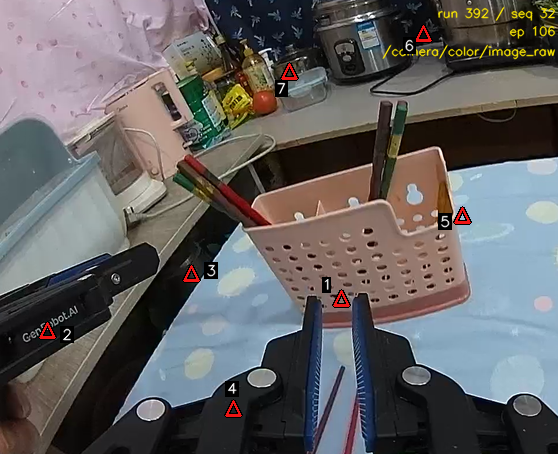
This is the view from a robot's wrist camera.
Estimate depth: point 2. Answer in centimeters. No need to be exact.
11

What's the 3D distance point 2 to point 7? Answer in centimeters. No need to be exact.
119

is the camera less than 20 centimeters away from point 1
No.

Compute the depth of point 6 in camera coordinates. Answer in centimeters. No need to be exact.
104

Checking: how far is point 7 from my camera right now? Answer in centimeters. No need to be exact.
115

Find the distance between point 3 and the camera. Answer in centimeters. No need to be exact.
78

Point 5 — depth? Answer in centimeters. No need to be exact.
42

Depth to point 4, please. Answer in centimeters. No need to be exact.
7

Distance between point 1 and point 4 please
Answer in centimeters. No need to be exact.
29

